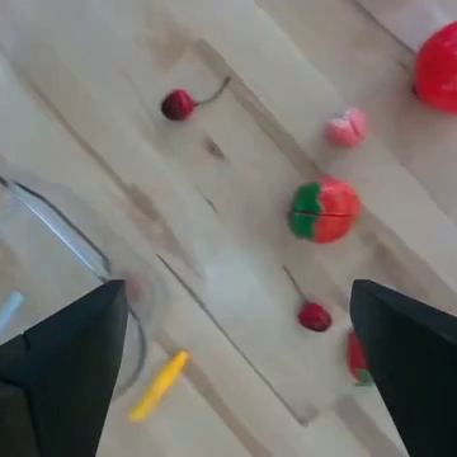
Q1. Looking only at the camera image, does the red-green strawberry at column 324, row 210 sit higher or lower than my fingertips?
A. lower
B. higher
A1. B

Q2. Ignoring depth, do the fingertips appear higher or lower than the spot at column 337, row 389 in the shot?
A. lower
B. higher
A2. B

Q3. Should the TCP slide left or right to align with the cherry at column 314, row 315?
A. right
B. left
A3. A

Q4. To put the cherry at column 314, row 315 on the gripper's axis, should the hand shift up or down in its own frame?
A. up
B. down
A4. B

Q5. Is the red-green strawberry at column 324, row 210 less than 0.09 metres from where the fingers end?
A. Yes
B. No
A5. B

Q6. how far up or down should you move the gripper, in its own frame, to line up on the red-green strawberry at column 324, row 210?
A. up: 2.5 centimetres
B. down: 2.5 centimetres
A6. B

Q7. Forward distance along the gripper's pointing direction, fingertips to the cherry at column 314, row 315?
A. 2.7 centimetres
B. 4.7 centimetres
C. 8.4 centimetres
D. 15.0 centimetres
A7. D

